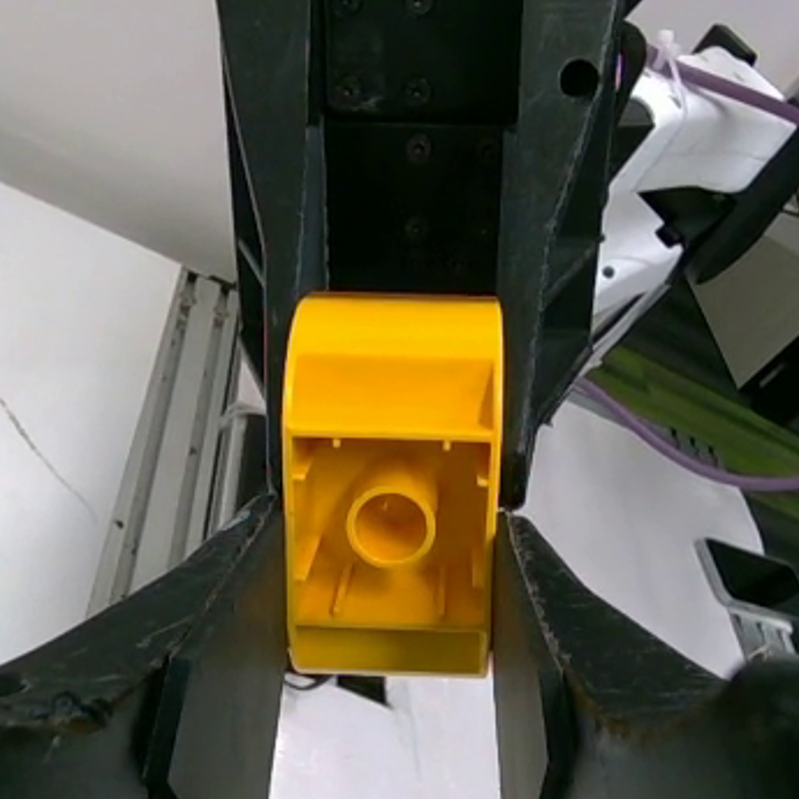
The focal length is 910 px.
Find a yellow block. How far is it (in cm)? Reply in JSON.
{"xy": [392, 394], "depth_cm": 13.2}
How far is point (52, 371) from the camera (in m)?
0.597
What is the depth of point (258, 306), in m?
0.209
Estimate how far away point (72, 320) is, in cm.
63.7
